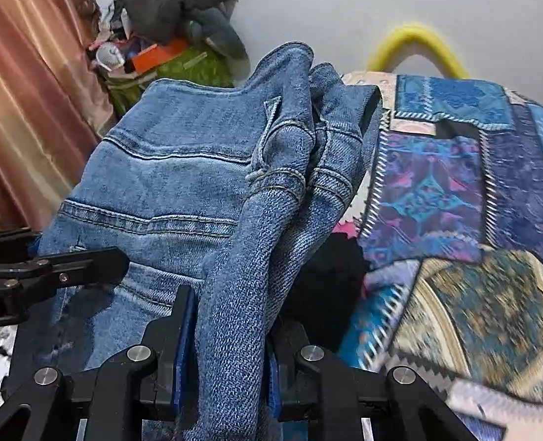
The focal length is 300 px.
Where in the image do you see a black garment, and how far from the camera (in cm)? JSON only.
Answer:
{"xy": [328, 283], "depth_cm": 35.4}

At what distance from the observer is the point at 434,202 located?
414 mm

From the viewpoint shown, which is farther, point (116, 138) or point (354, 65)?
point (354, 65)

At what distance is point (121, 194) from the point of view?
0.159 meters

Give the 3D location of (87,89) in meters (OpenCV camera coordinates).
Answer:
(-1.031, -0.777, 1.414)

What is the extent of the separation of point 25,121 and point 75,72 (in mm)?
426

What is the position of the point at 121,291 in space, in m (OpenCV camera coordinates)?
(-0.077, 0.038, 0.143)

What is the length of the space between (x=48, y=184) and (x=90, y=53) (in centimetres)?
82.3

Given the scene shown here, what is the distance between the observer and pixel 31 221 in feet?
3.969

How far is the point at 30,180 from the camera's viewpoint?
1.185 meters

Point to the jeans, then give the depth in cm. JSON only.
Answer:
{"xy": [179, 180], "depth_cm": 15.3}

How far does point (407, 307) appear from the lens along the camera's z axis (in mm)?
279

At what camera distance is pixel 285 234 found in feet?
0.353

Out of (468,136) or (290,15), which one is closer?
(468,136)

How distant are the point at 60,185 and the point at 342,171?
5.441 ft

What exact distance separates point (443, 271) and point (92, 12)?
6.859ft

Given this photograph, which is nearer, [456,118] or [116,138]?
[116,138]

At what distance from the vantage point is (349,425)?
0.183ft

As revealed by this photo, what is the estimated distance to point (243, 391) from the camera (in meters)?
0.079

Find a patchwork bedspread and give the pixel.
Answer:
(500,215)
